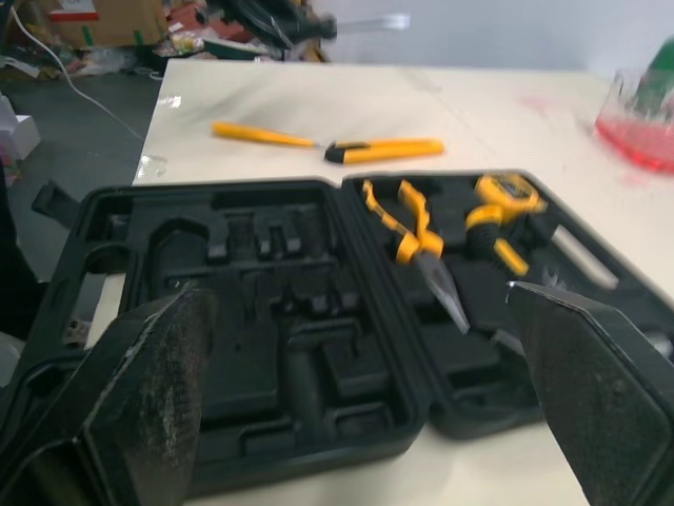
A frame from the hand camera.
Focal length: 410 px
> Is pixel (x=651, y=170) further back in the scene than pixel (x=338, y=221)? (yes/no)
yes
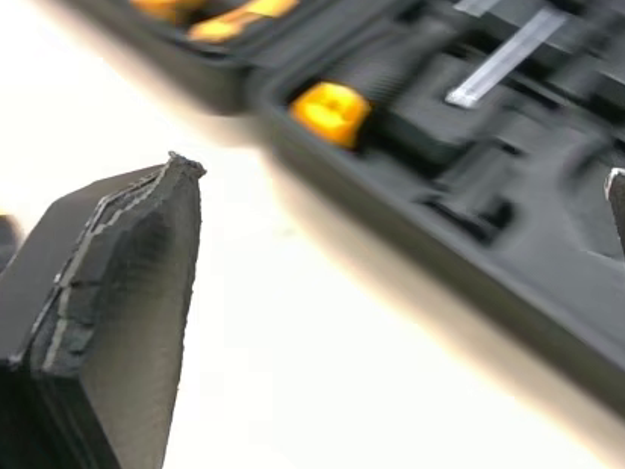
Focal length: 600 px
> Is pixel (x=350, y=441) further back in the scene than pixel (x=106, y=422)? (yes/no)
yes
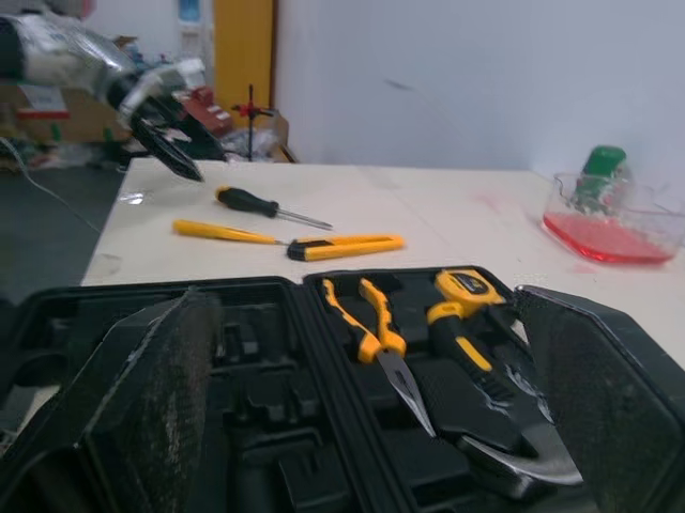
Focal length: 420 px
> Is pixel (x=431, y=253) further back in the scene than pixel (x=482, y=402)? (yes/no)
yes
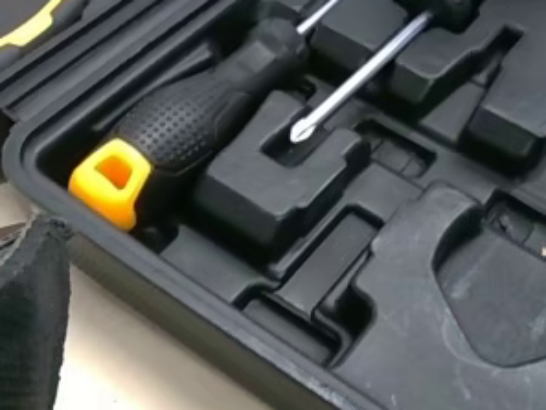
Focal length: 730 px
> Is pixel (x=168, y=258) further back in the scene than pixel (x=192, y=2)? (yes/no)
no
